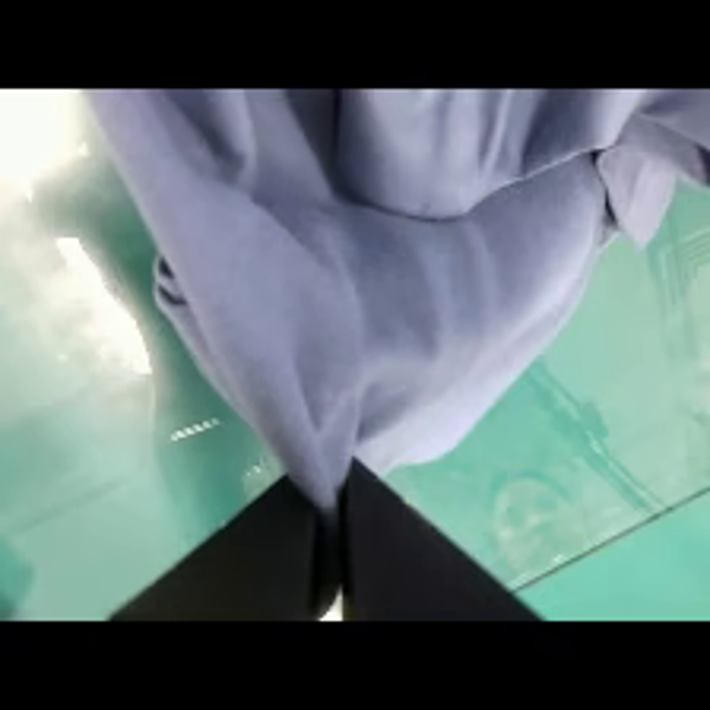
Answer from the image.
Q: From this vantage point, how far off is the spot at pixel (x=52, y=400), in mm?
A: 268
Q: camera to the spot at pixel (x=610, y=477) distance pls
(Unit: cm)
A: 36.5
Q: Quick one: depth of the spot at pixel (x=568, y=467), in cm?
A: 35.5
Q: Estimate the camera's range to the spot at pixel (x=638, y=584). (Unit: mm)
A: 399
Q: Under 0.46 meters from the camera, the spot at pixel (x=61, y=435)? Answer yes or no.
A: Yes
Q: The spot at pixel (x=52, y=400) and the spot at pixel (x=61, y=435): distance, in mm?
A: 14
